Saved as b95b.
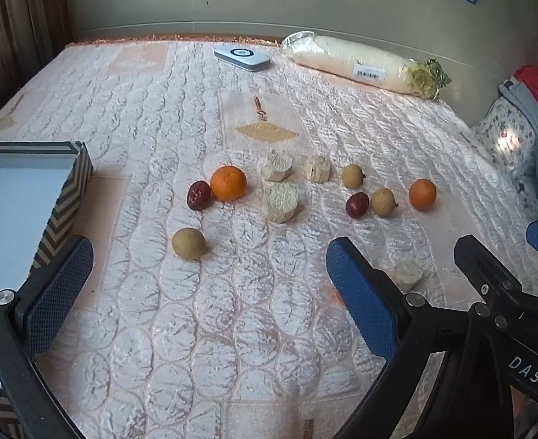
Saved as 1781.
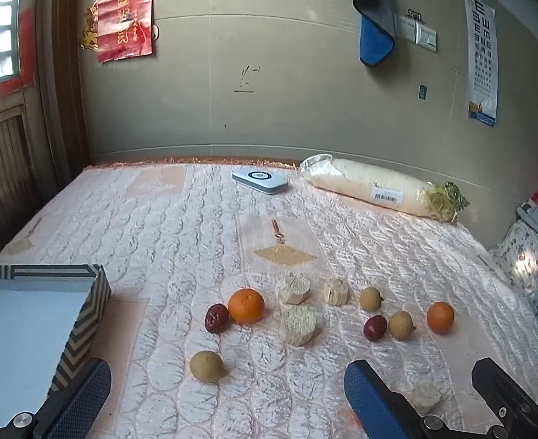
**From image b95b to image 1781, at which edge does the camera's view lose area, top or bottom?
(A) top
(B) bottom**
(B) bottom

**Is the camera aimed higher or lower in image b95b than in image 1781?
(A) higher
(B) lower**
(B) lower

